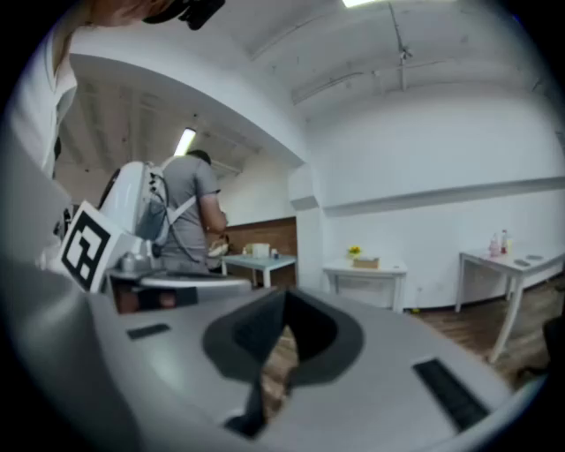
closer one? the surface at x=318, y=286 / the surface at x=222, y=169 the surface at x=318, y=286
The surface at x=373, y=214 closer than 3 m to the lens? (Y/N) Y
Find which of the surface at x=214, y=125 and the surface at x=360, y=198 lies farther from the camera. the surface at x=214, y=125
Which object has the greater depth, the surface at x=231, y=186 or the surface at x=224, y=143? the surface at x=231, y=186
